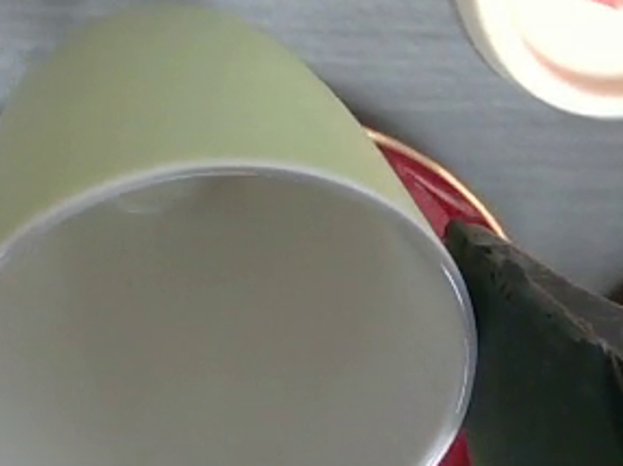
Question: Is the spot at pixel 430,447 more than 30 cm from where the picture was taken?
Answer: no

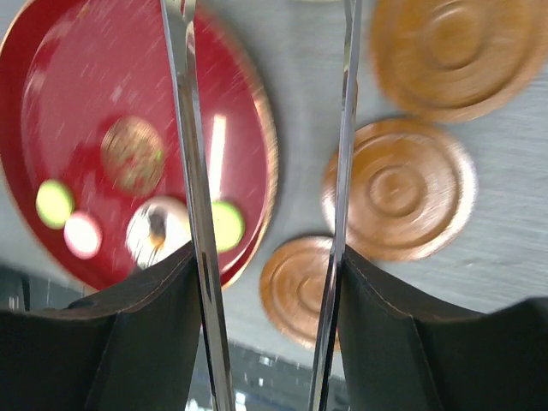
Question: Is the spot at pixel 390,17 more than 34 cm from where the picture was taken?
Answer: no

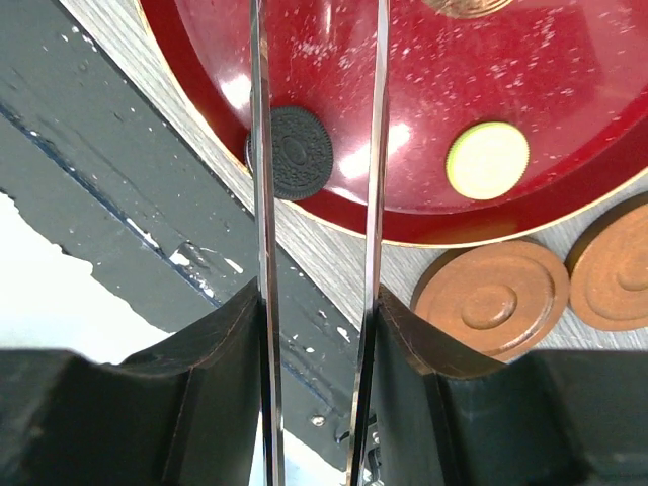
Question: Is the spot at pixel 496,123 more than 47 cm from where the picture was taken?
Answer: no

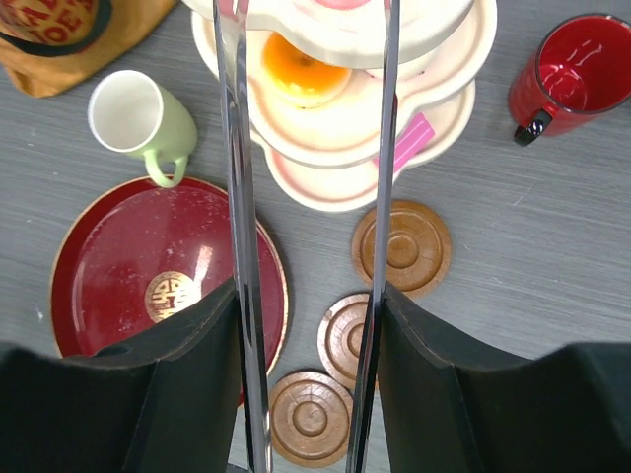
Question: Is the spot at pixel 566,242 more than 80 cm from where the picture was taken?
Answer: no

